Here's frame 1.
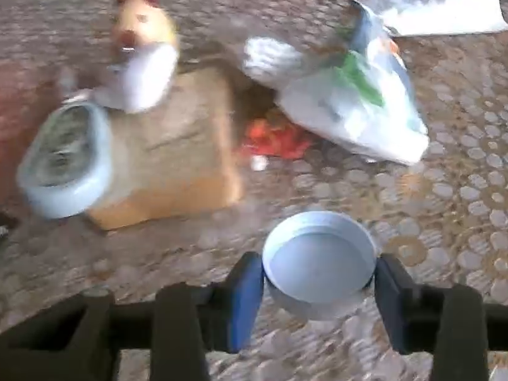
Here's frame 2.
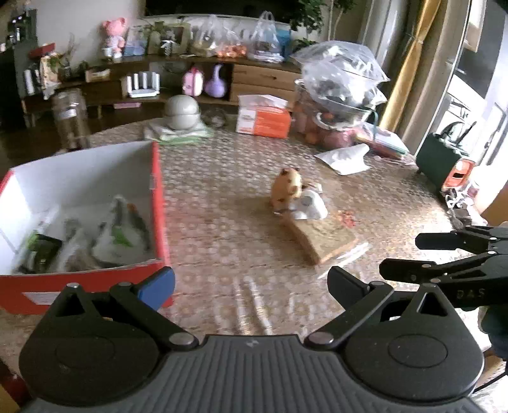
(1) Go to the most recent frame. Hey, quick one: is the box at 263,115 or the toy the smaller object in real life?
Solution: toy
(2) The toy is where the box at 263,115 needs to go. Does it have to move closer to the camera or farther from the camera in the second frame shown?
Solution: closer
